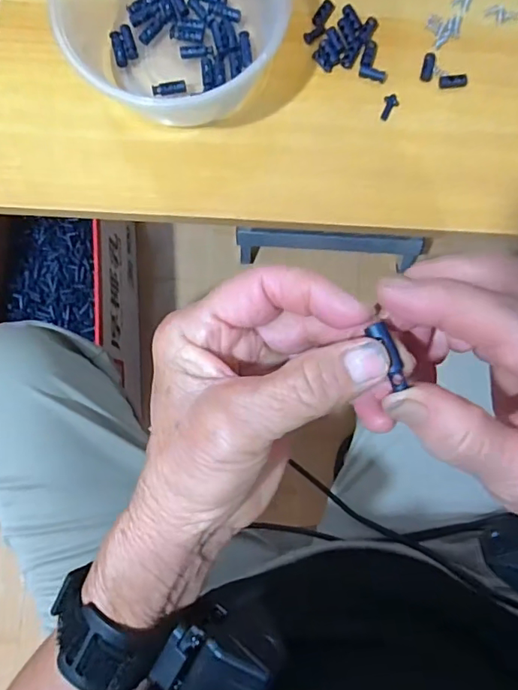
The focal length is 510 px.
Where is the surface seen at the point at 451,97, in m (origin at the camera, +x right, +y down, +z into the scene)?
(0.138, -0.178, 0.363)

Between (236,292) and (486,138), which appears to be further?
(486,138)

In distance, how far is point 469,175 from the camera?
360 millimetres

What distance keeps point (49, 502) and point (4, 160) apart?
9.82 inches

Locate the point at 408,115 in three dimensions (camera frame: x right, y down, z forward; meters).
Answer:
(0.106, -0.163, 0.361)

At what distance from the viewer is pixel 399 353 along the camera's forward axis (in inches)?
7.10

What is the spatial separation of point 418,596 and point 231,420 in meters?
0.223

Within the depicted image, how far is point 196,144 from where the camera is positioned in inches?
14.02

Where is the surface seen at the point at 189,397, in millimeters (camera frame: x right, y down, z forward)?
(-25, 19, 185)

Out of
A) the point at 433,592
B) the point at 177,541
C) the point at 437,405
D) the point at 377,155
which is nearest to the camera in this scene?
the point at 437,405

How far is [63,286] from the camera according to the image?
788 mm

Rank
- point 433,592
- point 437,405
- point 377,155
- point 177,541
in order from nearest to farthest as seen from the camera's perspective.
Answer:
point 437,405 → point 177,541 → point 433,592 → point 377,155

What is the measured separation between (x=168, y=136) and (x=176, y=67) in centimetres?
5.1

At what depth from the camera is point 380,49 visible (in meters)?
0.364

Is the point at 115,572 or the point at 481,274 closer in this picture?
the point at 481,274

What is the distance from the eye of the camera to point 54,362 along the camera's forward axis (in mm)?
399

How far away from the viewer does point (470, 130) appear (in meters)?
0.364

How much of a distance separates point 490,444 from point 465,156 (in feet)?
0.862

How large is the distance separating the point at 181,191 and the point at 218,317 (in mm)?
191

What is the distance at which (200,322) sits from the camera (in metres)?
0.192

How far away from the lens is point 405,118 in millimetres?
361

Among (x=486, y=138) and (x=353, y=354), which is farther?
(x=486, y=138)

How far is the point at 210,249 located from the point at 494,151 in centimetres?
56.2
